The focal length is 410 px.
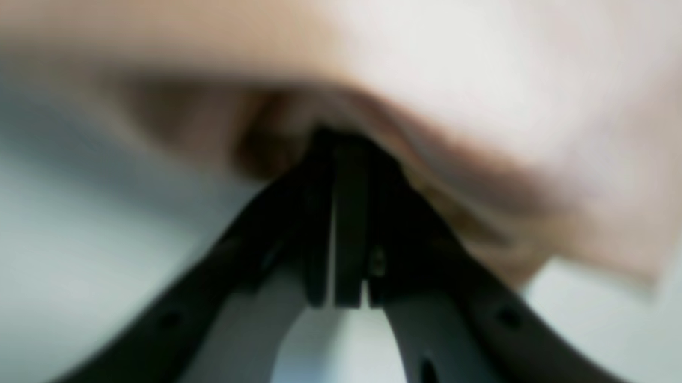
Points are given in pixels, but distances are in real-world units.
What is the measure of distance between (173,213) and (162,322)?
0.04 metres

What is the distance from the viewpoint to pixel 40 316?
94 millimetres

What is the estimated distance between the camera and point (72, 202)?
9.3cm

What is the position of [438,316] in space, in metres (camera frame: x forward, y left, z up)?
(0.072, -0.017, -0.022)

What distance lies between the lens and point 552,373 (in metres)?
0.05

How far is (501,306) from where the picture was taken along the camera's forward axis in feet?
0.21

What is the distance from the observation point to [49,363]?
9.6cm

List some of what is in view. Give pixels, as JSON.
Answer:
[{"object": "cloth", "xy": [381, 22]}]

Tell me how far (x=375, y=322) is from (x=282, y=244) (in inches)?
1.71

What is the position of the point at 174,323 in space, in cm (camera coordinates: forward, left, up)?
(6.2, 2.5, -2.0)

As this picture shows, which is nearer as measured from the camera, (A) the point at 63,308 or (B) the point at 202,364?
(B) the point at 202,364

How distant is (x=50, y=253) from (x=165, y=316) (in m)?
0.05

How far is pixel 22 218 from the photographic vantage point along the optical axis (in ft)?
0.30

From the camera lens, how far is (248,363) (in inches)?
2.98

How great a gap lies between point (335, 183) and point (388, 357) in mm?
51

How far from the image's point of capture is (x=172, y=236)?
0.10 meters

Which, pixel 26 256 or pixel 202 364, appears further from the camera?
pixel 26 256

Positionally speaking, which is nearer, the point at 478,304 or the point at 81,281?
the point at 478,304
